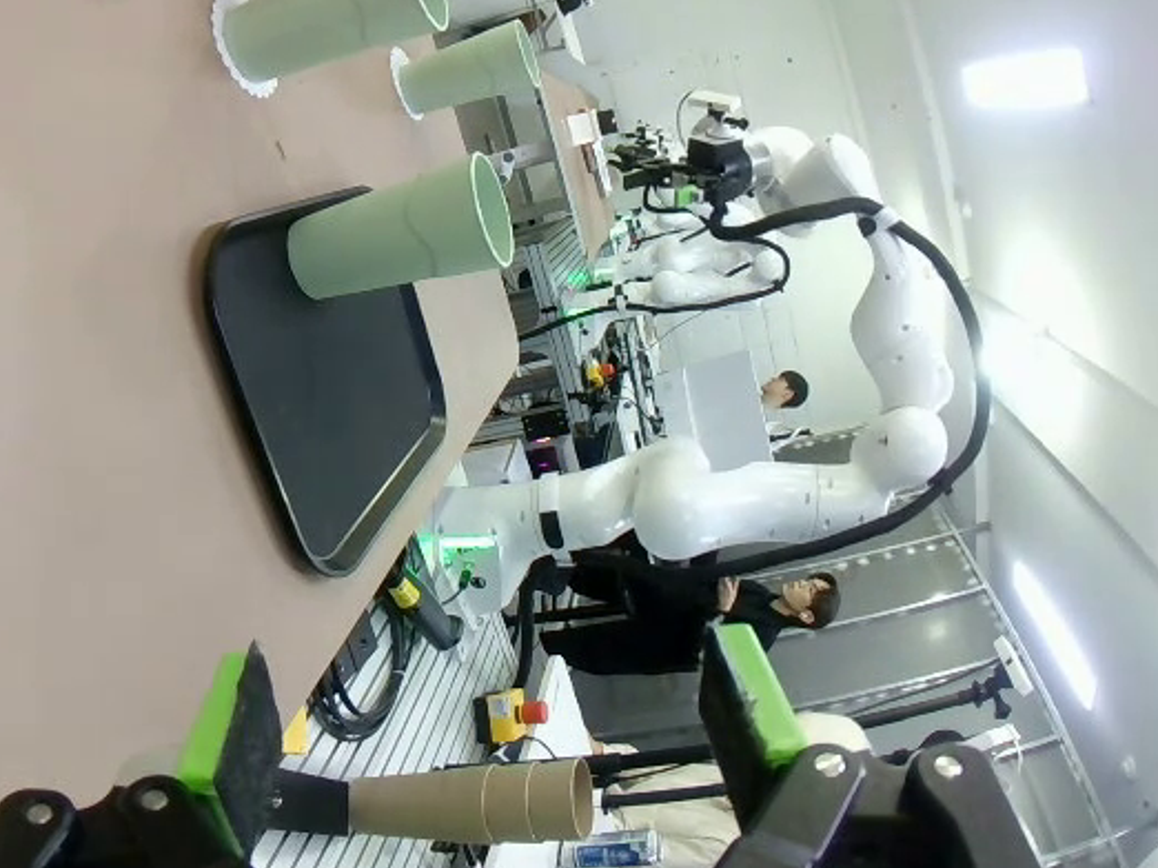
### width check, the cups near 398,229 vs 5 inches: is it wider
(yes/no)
No.

